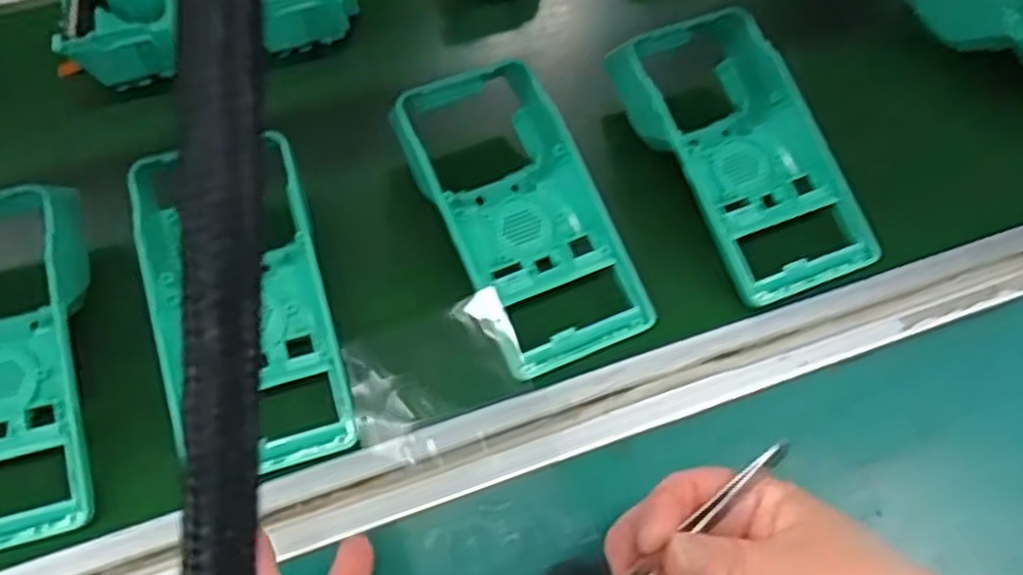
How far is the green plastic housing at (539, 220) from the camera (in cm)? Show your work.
Opposite edges: (452, 75), (590, 354)
Real size ~ 16.6 cm
Size in pixels = sqrt((590 - 452)**2 + (354 - 75)**2) = 311 px
Focal length ~ 760 px
Distance = focal length * real size / size in pixels = 760 * 16.6 / 311 = 40.6 cm
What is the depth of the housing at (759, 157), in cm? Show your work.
Opposite edges: (669, 25), (807, 290)
Real size ~ 17.0 cm
Size in pixels = sqrt((807 - 669)**2 + (290 - 25)**2) = 299 px
Distance = focal length * real size / size in pixels = 760 * 17.0 / 299 = 43.2 cm
